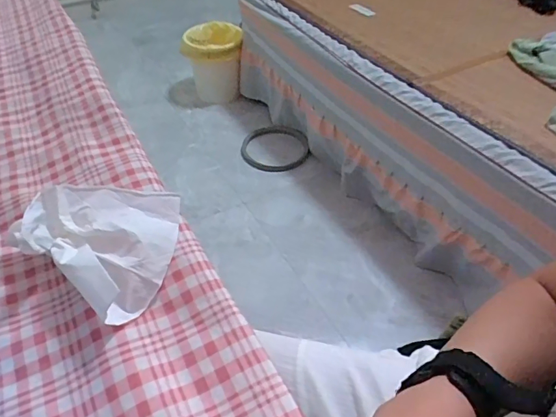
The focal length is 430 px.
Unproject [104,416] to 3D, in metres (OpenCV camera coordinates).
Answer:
(-0.097, 0.116, 0.239)

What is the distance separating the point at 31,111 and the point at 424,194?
0.953m

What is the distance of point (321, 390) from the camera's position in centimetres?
48.5

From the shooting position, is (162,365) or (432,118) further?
(432,118)

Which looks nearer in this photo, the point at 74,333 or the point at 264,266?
the point at 74,333

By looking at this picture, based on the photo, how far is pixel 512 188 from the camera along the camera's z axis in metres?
0.928

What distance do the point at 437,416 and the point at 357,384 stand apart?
10.68 inches

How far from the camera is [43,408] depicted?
24.4cm

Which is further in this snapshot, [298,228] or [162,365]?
[298,228]

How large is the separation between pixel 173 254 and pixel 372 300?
945 mm

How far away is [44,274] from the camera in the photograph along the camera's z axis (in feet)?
1.006

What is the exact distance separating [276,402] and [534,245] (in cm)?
84.2

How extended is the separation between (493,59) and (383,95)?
36.3 cm

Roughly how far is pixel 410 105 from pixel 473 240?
368 mm

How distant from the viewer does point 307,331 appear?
112.1 cm

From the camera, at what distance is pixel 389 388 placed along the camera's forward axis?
478 mm

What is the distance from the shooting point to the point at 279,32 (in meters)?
1.622

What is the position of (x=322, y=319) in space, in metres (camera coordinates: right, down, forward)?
(0.115, 0.291, 1.138)

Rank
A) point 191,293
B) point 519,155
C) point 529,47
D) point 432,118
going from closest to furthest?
point 191,293 → point 519,155 → point 432,118 → point 529,47

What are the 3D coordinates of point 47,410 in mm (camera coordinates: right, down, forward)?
(-132, 115, 243)

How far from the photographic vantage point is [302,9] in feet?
5.547

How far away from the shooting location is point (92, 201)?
12.41 inches

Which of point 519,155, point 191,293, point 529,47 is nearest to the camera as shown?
point 191,293
